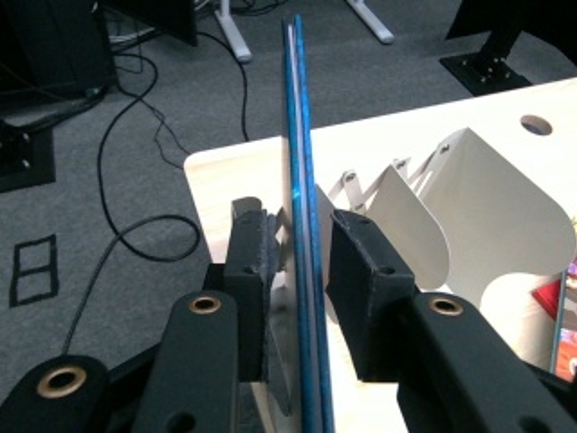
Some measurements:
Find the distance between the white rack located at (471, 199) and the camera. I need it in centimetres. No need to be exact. approximately 38 cm
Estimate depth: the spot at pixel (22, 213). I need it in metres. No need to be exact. approximately 1.19 m
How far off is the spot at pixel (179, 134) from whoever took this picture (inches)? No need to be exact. approximately 58 in
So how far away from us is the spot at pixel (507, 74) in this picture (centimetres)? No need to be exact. approximately 185 cm
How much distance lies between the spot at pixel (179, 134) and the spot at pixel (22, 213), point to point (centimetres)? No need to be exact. approximately 60 cm
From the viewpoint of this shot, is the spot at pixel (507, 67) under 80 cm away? no
